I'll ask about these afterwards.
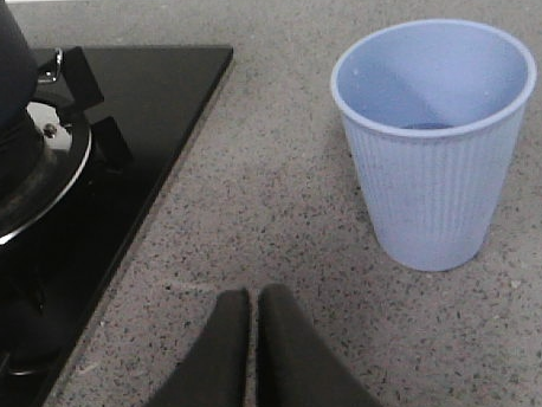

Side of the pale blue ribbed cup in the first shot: right.
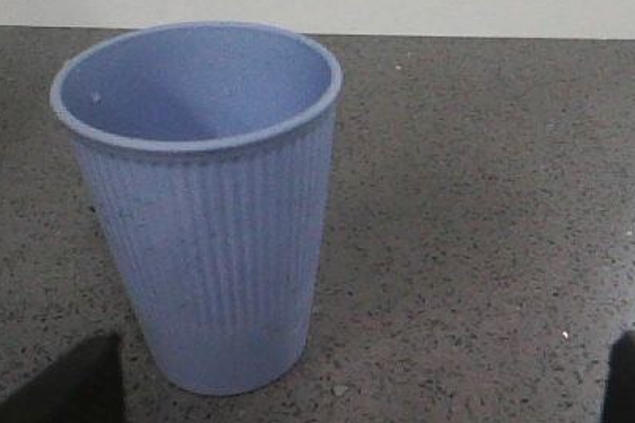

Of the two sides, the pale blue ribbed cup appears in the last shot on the left.
